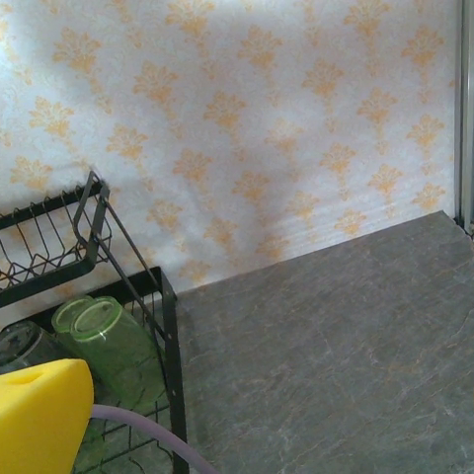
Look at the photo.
The green cup at <102, 331> has a width of 7cm.
Going straight from the rack at <166, 326> to the green cup at <102, 331> covers 13cm.
Of the green cup at <102, 331> and the rack at <166, 326>, the more distant from the viewpoint is the rack.
